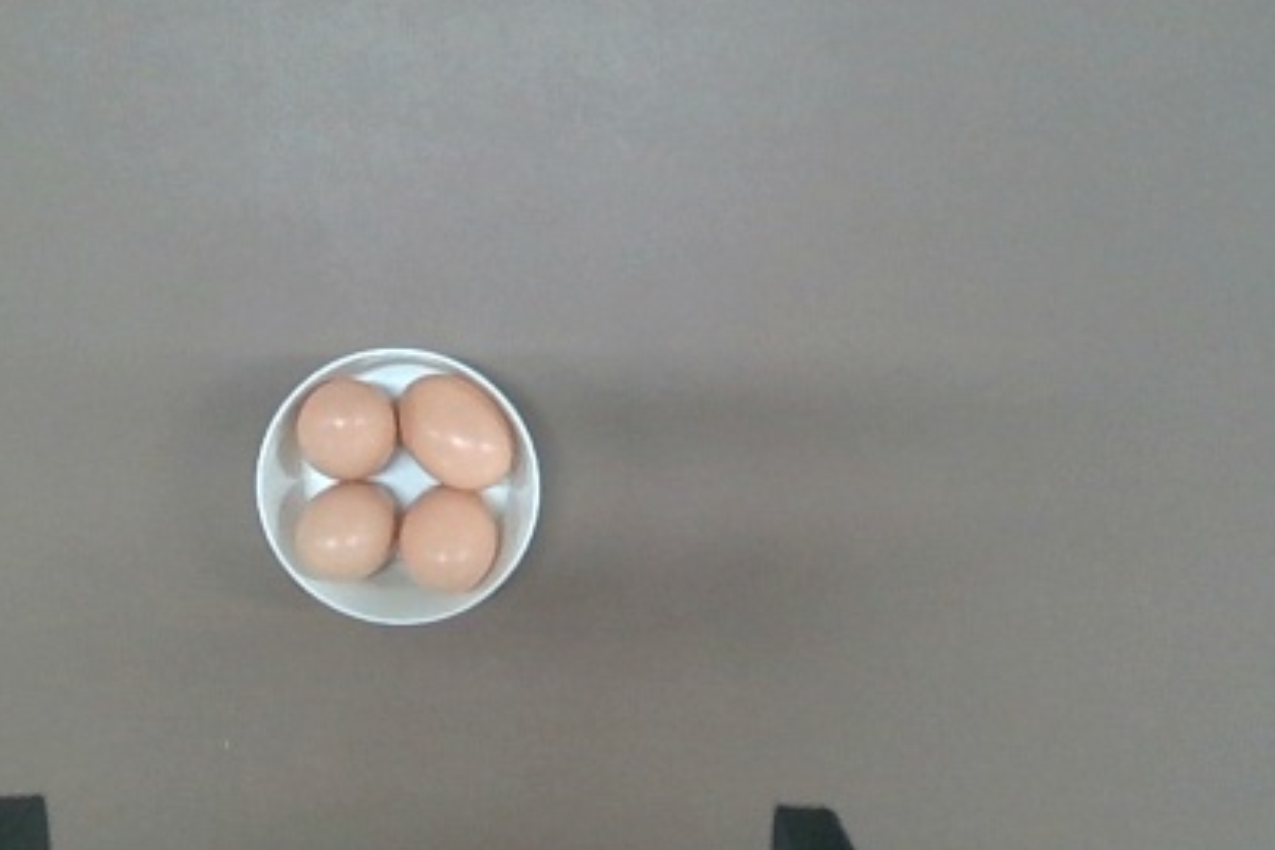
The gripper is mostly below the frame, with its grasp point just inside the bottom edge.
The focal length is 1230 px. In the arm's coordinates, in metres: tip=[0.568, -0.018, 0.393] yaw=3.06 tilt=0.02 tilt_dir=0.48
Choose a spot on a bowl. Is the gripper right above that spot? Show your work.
Bowl: at (385, 597)
Spot straight below the gripper: (486, 422)
Error right in the picture ≈ -0.046 m
Error up in the picture ≈ -0.079 m
Picture right, in the arm's axes = (cos(yaw), sin(yaw)) = (cos(3.06), sin(3.06)) = (-0.997, 0.082)
Picture up, in the arm's axes = (-sin(yaw), cos(yaw)) = (-0.082, -0.997)
Move = error right × picture right + error up × picture up = -0.046 × (-0.997, 0.082) + (-0.079) × (-0.082, -0.997) = (0.052, 0.075) m
Target = tip + move = (0.568, -0.018) + (0.052, 0.075) = (0.620, 0.057) m
Distance to move = √(0.052² + 0.075²) = 0.091 m
Lined up (within 0.02 m)? 0.091 ≥ 0.02, so no
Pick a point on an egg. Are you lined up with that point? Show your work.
Egg: at (455, 429)
Spot straight below the gripper: (486, 422)
Error right in the picture ≈ -0.014 m
Error up in the picture ≈ -0.002 m
Picture right, in the arm's axes = (cos(yaw), sin(yaw)) = (cos(3.06), sin(3.06)) = (-0.997, 0.082)
Picture up, in the arm's axes = (-sin(yaw), cos(yaw)) = (-0.082, -0.997)
Move = error right × picture right + error up × picture up = -0.014 × (-0.997, 0.082) + (-0.002) × (-0.082, -0.997) = (0.014, 0.001) m
Target = tip + move = (0.568, -0.018) + (0.014, 0.001) = (0.582, -0.017) m
Distance to move = √(0.014² + 0.001²) = 0.014 m
Lined up (within 0.02 m)? 0.014 < 0.02, so yes
